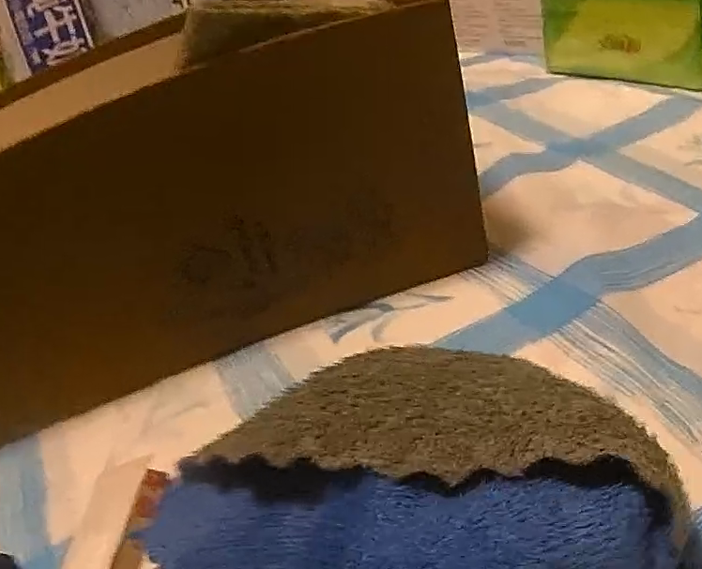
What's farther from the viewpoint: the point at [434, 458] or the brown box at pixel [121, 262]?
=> The brown box at pixel [121, 262]
